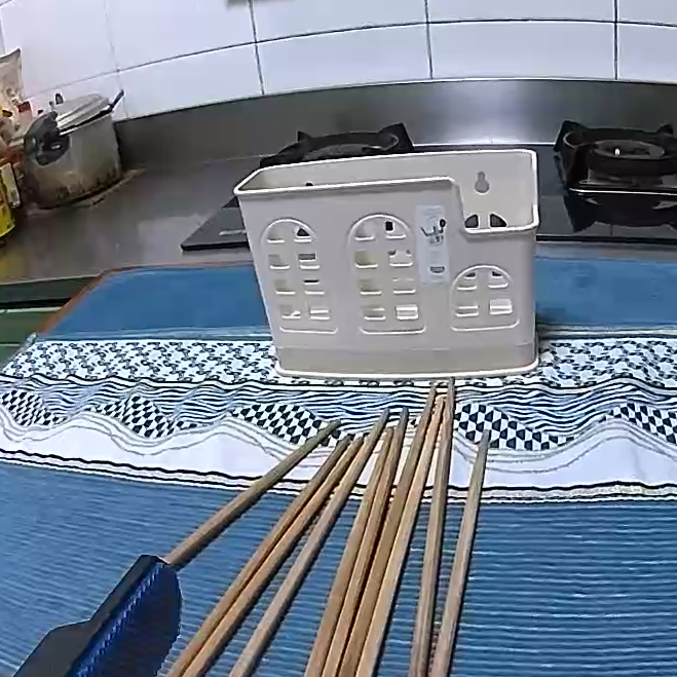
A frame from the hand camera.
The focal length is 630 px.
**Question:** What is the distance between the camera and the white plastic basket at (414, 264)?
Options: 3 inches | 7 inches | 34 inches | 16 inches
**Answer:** 16 inches

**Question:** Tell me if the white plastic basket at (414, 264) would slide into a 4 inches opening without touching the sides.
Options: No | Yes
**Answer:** No

